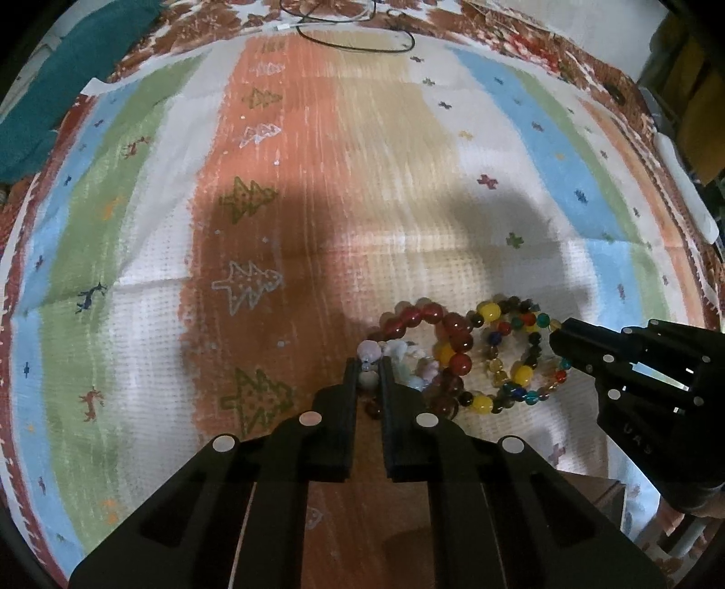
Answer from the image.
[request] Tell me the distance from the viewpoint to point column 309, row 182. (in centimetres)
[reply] 18.2
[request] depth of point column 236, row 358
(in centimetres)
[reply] 13.9
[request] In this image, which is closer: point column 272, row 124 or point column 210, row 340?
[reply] point column 210, row 340
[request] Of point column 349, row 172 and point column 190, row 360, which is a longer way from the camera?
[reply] point column 349, row 172
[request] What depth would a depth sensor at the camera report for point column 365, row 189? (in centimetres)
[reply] 18.7
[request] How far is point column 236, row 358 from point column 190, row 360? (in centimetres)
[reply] 2.9
